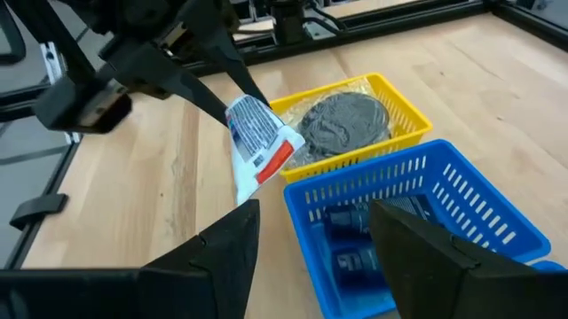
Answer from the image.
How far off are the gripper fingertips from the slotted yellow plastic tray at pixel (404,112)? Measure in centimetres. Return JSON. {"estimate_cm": 23}
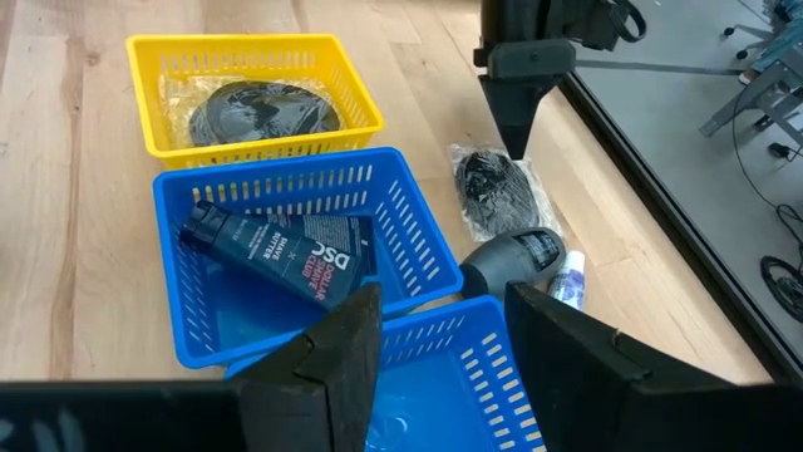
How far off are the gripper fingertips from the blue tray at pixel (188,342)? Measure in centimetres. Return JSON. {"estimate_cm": 14}
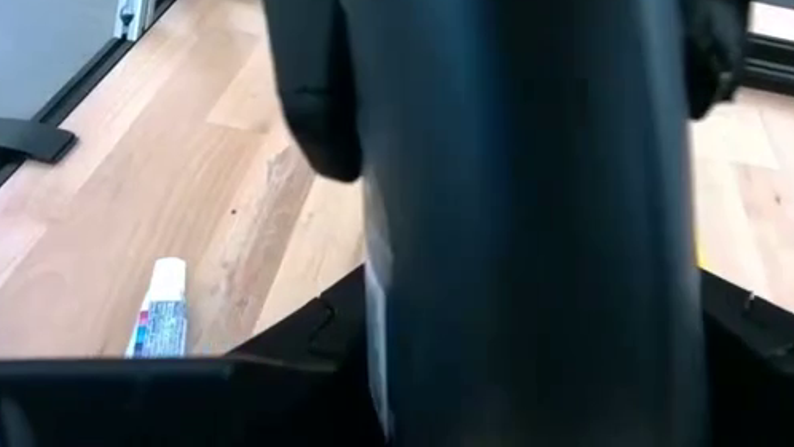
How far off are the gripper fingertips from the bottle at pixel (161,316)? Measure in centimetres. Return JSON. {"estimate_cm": 24}
